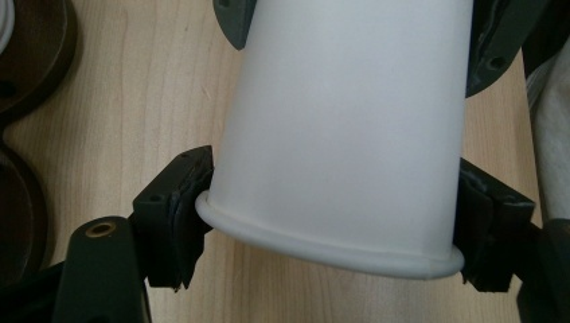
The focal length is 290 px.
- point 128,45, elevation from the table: 0 millimeters
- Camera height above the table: 157 millimeters
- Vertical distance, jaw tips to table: 50 millimeters
